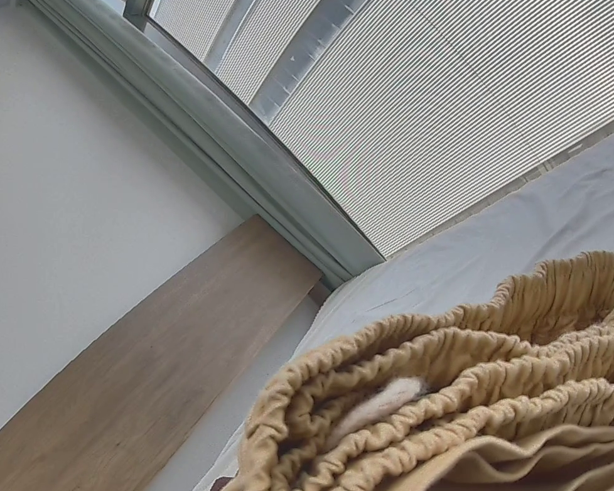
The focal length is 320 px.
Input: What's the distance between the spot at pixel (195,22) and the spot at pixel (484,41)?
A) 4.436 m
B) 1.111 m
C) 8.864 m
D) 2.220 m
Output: B) 1.111 m
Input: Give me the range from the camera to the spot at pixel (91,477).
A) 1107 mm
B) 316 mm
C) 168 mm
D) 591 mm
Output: D) 591 mm
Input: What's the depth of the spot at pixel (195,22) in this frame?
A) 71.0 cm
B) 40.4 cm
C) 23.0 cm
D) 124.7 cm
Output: D) 124.7 cm
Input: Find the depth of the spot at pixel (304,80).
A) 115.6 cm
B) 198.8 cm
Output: A) 115.6 cm
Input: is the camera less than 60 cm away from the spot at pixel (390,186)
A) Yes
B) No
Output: B) No
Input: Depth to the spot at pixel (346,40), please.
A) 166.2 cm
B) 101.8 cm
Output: B) 101.8 cm
